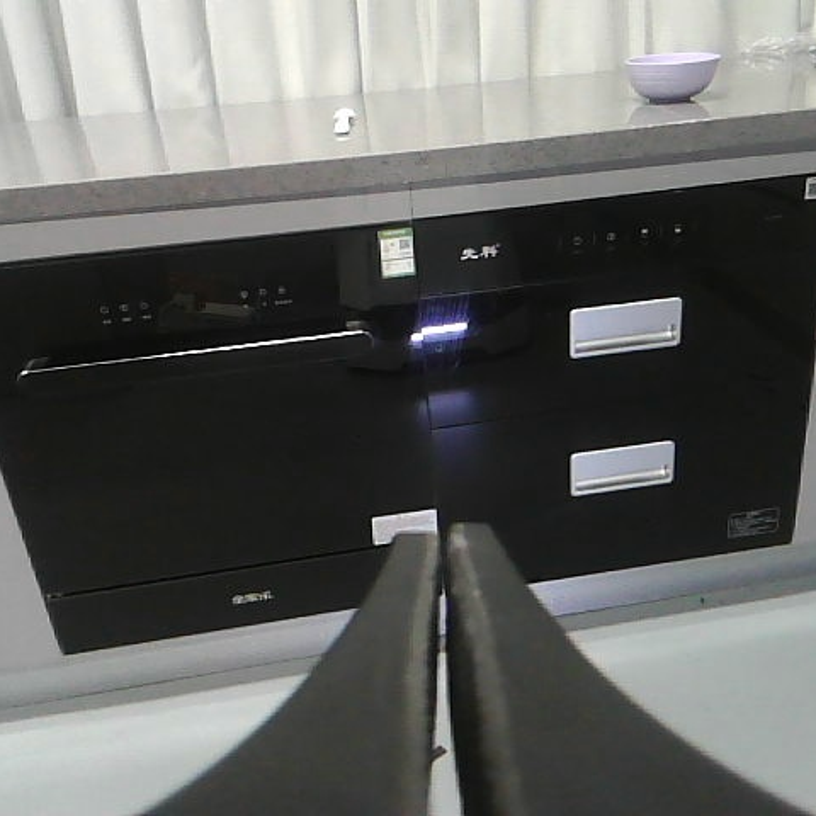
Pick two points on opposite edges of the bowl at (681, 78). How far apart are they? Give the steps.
Real size ~ 11.0 cm
Edge pixels: (629, 78), (711, 78)
Apparent size = 711 - 629 = 82 px
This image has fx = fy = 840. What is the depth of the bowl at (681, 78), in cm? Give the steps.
Distance = focal length * real size / apparent size = 840 * 11.0 / 82 = 112.7 cm
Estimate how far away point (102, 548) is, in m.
1.195
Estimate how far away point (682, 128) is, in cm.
105.9
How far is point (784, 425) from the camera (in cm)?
129.9
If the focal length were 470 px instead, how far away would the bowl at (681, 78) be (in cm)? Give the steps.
Distance = focal length * real size / apparent size = 470 * 11.0 / 82 = 63.0 cm
